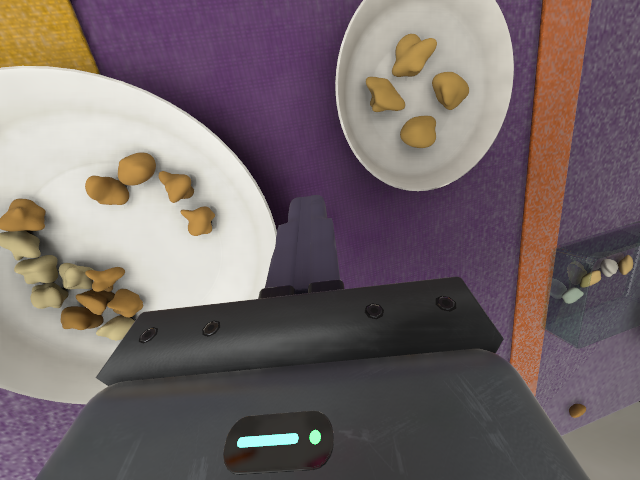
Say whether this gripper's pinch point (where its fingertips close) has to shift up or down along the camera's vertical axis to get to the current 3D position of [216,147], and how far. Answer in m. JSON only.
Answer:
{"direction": "up", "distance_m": 0.053}

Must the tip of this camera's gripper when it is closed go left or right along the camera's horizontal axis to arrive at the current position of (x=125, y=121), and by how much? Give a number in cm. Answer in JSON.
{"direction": "left", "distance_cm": 13.9}

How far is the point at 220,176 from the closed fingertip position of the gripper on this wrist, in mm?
101

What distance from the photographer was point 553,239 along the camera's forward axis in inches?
12.80

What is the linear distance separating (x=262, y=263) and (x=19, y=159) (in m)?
0.192

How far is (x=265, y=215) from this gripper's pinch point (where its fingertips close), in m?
0.059

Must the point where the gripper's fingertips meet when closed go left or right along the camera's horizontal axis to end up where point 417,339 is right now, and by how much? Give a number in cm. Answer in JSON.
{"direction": "right", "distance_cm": 2.8}

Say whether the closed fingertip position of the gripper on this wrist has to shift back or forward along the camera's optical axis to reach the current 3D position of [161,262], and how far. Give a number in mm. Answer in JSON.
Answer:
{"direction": "forward", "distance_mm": 70}

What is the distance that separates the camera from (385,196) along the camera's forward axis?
260mm

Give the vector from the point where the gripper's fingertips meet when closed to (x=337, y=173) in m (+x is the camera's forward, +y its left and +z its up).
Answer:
(0.089, -0.024, 0.052)

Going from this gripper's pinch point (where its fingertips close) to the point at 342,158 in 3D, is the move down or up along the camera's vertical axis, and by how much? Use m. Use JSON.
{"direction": "up", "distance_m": 0.066}

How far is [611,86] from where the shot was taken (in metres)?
0.283

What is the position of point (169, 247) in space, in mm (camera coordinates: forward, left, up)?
(221, 139, -7)

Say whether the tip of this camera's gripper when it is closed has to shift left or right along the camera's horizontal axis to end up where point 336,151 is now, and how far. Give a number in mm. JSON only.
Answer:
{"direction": "right", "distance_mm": 22}

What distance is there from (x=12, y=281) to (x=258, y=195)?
0.217 meters

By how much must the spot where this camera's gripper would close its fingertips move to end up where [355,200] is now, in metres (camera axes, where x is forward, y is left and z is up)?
(0.101, -0.044, 0.027)

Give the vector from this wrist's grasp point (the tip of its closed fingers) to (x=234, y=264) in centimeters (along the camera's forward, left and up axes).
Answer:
(8.1, 7.8, -4.0)

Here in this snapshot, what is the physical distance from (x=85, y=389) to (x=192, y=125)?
0.245 m

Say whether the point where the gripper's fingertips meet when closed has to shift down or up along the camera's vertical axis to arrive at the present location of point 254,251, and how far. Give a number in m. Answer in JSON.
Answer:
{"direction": "down", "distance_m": 0.026}

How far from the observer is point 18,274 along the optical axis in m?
0.198
